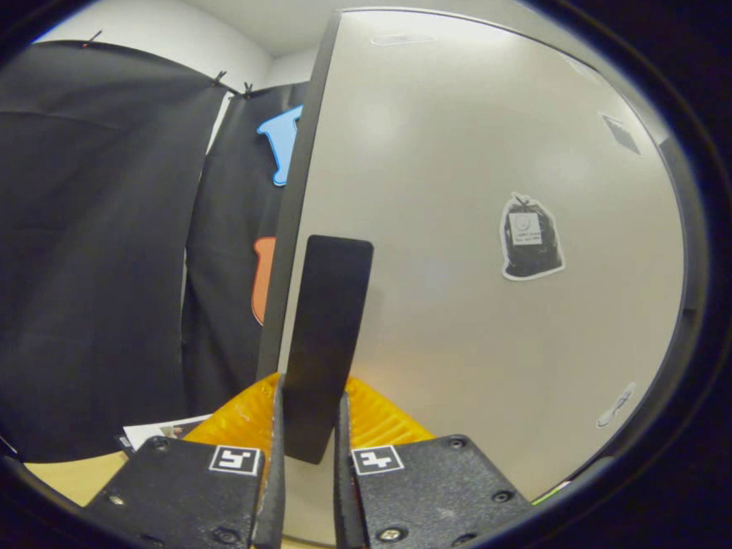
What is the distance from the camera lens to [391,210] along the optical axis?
15.1 centimetres

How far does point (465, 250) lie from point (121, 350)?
27.16 inches

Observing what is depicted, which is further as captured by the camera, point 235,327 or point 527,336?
point 235,327

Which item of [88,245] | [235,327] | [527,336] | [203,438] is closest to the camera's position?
[203,438]

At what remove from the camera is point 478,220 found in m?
0.14

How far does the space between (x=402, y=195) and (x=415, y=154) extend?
0.03m

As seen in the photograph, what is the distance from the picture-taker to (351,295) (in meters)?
0.12

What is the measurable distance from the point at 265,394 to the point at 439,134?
7.81 inches

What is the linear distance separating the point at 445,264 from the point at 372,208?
56mm

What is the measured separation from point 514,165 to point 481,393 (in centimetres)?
15.6

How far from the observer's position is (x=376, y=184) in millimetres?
153

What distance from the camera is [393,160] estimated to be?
152 mm

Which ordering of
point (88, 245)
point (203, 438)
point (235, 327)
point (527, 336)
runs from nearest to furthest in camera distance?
point (203, 438)
point (527, 336)
point (88, 245)
point (235, 327)

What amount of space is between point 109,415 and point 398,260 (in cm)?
75.4

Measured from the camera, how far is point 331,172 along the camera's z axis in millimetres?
159

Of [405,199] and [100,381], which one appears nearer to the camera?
[405,199]

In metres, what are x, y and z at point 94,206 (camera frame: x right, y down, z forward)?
(-0.534, -0.164, 0.305)

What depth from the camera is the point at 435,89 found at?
148 mm

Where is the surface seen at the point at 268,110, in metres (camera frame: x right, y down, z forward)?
(-0.271, -0.595, 0.648)

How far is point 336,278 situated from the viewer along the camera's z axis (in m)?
0.12

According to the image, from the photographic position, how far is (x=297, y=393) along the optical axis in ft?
0.39

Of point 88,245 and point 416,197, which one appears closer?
point 416,197

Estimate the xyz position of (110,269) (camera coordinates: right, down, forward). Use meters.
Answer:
(-0.533, -0.012, 0.370)
